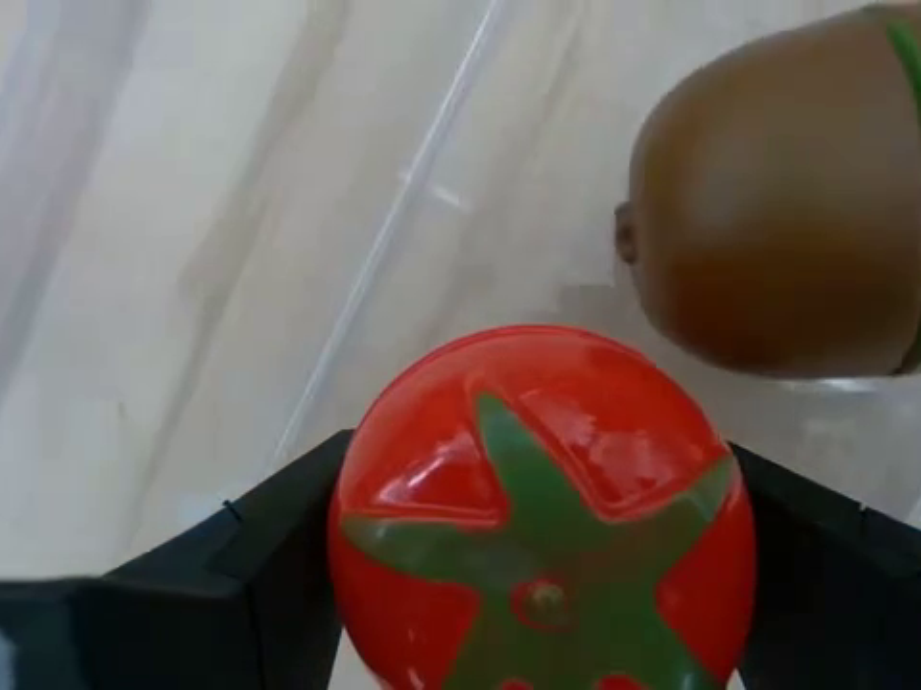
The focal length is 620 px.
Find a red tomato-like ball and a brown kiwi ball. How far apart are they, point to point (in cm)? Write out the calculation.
Red tomato-like ball: pixel (543, 537), depth ≈ 6.6 cm
Brown kiwi ball: pixel (843, 240), depth ≈ 7.4 cm
Difference across the image ≈ 5.0 cm
Depth difference = 7.4 - 6.6 = 0.8 cm
Straight-line distance = √(difference across the image² + depth difference²) = √(5.0² + 0.8²) = 5.1 cm
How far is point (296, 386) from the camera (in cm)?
14.0
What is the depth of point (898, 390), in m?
0.12
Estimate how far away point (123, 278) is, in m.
0.15
